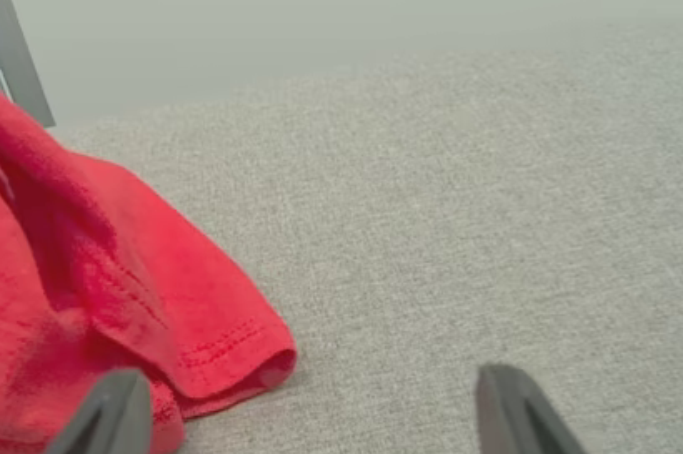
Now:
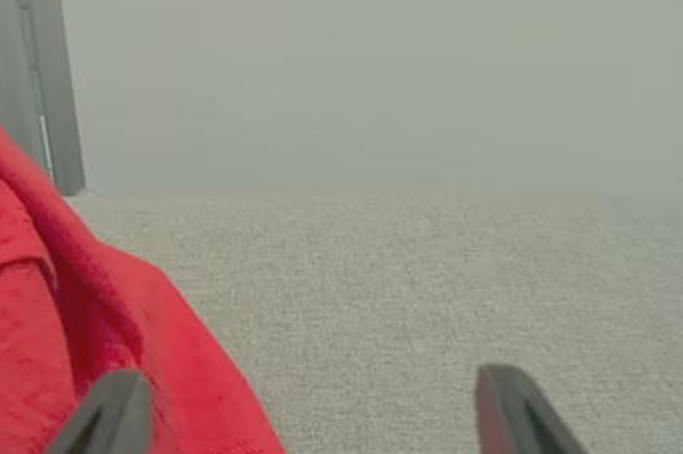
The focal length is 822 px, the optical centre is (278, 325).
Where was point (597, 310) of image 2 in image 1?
[599, 133]
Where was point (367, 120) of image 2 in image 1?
out of view
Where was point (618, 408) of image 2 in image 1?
[636, 225]
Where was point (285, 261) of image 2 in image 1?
[264, 147]
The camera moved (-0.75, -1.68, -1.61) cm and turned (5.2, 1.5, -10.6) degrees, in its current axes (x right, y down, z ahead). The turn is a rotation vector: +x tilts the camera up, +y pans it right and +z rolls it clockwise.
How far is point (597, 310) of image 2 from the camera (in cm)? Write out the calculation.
Match in image 1: (599, 133)
Lens distortion: small
Without the rotation = (599, 133) rotated by (-5.2, -1.5, 10.6) degrees = (593, 270)
Shift in y = 270 − 310 = -40 px
Pixels from centre = 270 − 325 = -55 px
Depth = (focal length × move down − pixels from centre × move ahead) ÷ shift = (822 × (-1.68) − (-55) × (-1.61)) ÷ (-40) = (-1380.96 − 88.55) ÷ (-40) = -1469.51 ÷ (-40) = 36.7 cm
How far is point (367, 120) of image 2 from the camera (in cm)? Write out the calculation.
Match in image 1: out of view, so can't triangulate
Depth by eye ≈ 71.4 cm
